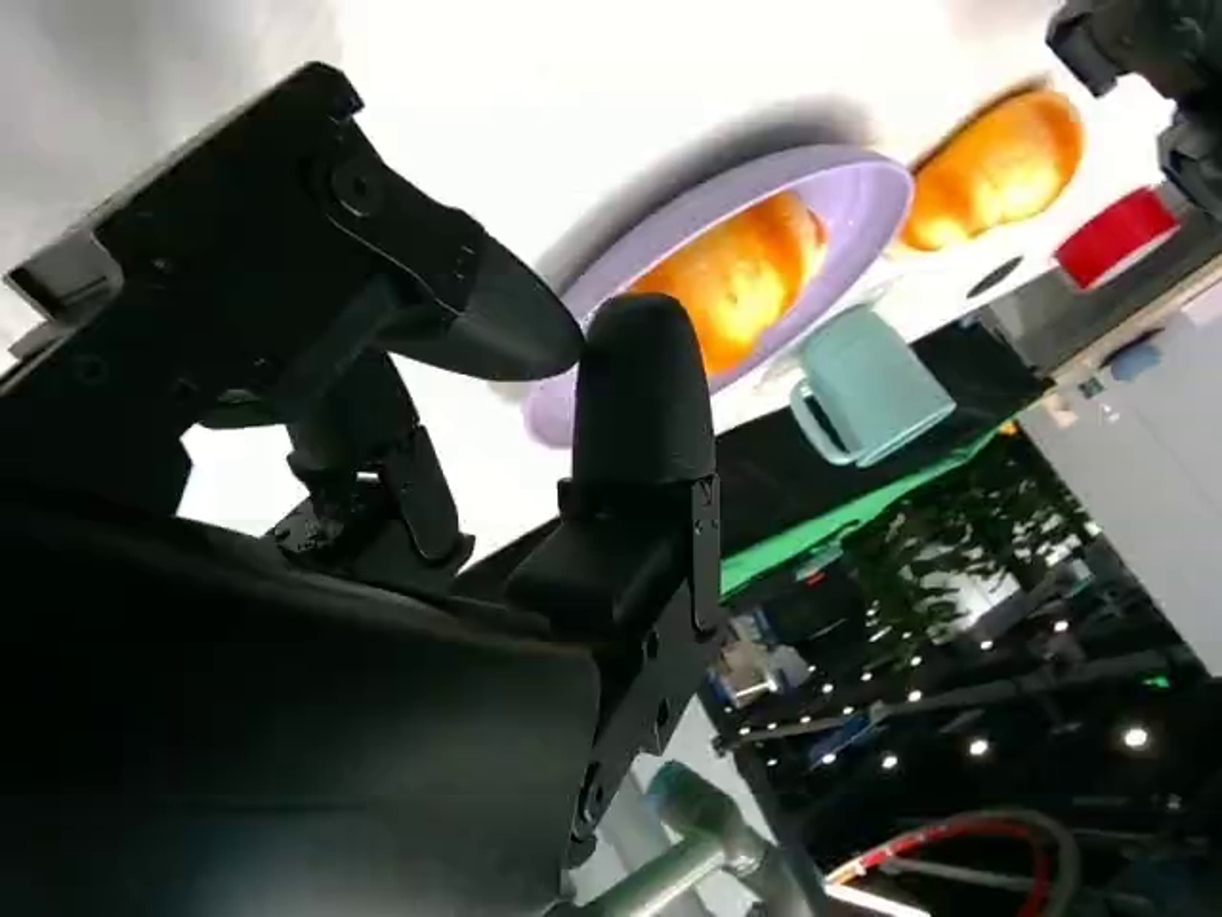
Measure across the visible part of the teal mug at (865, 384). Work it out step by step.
Actual span ≈ 9.3 cm
Opposite edges: (804, 431), (911, 350)
Apparent span = sqrt((911 - 804)^2 + (431 - 350)^2) = 134 px
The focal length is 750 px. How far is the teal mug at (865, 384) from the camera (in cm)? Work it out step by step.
Distance = focal length * actual span / apparent span = 750 * 9.3 / 134 = 52.1 cm
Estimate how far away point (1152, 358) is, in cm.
210.6
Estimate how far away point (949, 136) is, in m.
0.352
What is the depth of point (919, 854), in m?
4.374
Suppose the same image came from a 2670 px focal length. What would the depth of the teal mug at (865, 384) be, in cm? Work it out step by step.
Distance = focal length * actual span / apparent span = 2670 * 9.3 / 134 = 185.3 cm
